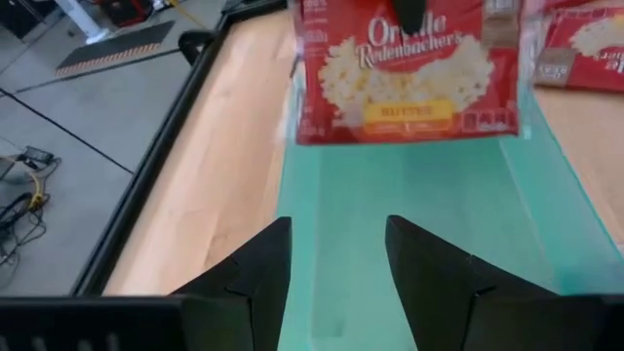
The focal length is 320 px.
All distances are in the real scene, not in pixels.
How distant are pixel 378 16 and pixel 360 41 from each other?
0.065 feet

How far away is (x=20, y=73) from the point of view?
3.74 metres

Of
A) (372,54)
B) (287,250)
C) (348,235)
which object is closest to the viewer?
(287,250)

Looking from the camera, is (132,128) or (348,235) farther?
(132,128)

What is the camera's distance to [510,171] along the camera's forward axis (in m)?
0.26

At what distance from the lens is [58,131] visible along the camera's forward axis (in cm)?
258.6

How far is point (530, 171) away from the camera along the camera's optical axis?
0.823ft

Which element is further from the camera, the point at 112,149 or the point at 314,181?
the point at 112,149

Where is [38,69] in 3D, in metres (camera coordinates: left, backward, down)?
(3.240, -3.666, -1.278)

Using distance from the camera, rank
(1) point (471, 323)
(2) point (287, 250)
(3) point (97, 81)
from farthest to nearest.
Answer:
(3) point (97, 81) > (2) point (287, 250) > (1) point (471, 323)

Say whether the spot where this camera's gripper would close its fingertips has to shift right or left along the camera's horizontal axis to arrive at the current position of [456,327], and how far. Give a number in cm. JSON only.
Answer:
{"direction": "right", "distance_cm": 2.0}

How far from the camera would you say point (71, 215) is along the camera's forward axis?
73.49 inches

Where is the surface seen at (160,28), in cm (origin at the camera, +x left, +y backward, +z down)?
(158.8, -322.3, -154.3)

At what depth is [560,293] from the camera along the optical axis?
0.650 ft

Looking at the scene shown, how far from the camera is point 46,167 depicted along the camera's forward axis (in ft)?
7.57

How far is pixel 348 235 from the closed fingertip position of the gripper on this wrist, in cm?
16.3

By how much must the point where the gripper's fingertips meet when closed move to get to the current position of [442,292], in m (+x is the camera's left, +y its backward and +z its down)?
(-0.019, 0.038, 0.007)

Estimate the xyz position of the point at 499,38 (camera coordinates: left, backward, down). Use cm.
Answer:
(-12.0, -20.3, -9.1)

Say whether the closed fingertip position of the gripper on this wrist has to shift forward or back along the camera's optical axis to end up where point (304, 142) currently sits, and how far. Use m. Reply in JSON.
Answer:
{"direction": "forward", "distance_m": 0.120}

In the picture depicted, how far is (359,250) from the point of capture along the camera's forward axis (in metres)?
0.26

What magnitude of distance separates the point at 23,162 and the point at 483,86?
3183 millimetres

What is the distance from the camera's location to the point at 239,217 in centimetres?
31.9

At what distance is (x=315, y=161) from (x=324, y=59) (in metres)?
0.13

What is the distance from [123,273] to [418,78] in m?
0.33

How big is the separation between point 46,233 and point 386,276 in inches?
91.08

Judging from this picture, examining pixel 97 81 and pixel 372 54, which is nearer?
pixel 372 54

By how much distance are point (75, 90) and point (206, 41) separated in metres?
3.25
